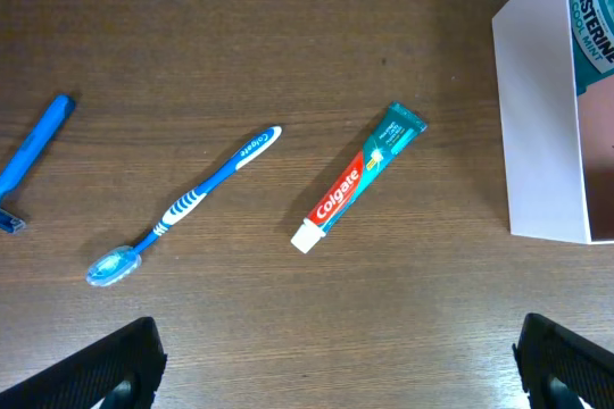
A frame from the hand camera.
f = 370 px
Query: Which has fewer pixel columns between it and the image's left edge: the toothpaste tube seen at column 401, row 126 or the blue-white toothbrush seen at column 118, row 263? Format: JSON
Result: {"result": "the blue-white toothbrush"}
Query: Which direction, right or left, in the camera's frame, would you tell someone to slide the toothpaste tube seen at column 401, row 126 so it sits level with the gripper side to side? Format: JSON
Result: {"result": "left"}
